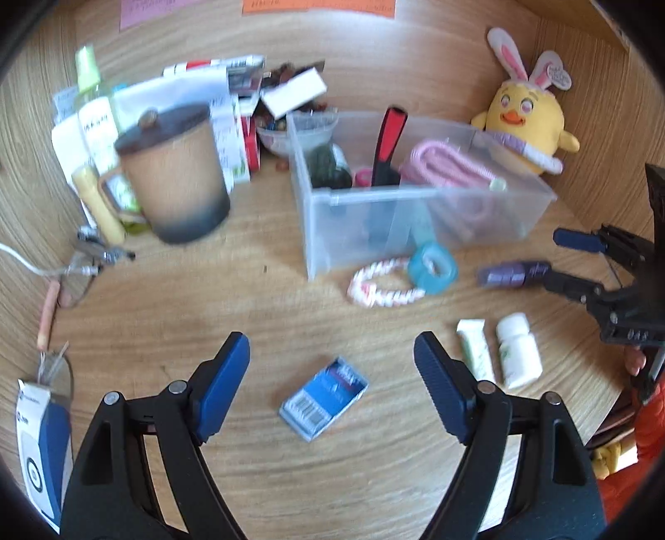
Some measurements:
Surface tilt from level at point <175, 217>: 90 deg
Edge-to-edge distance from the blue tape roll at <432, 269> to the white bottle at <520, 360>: 5 centimetres
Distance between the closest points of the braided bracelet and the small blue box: 4 centimetres
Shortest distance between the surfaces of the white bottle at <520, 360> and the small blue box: 10 centimetres
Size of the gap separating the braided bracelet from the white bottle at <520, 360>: 6 centimetres
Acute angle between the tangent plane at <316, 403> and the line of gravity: 90 deg
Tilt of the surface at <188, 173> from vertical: 1 deg
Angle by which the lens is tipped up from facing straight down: 38 deg
